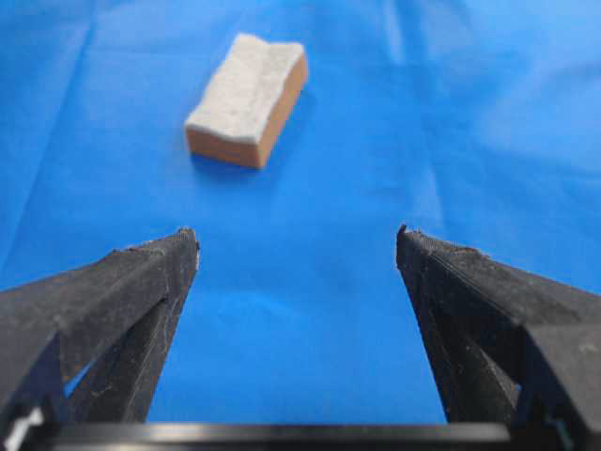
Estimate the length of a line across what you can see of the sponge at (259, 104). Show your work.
Actual size ≈ 6.2 cm
Edges: (210, 80), (287, 118)
Size in pixels = sqrt((287 - 210)^2 + (118 - 80)^2) = 86 px
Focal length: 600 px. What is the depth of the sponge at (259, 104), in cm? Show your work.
Depth = focal length * actual size / size in pixels = 600 * 6.2 / 86 = 43.3 cm
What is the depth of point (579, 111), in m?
0.448
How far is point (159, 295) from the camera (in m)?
0.136
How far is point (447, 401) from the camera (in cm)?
12.9
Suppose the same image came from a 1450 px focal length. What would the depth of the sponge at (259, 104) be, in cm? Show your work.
Depth = focal length * actual size / size in pixels = 1450 * 6.2 / 86 = 104.5 cm
